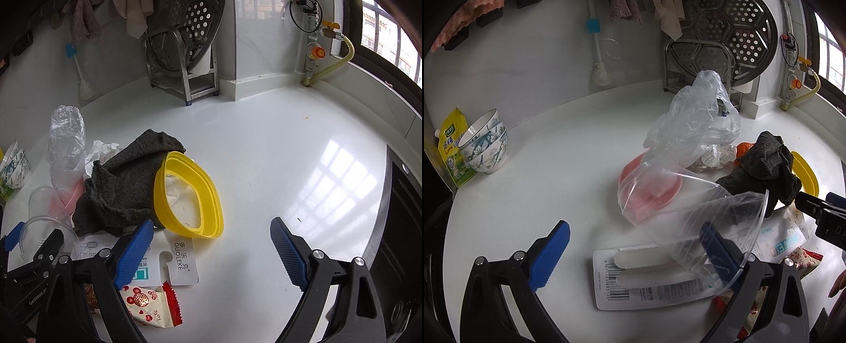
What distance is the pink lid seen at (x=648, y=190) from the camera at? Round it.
Around 0.15 m
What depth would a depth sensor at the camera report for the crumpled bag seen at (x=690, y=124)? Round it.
Around 0.12 m
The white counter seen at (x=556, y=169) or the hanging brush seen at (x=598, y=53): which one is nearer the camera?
The white counter
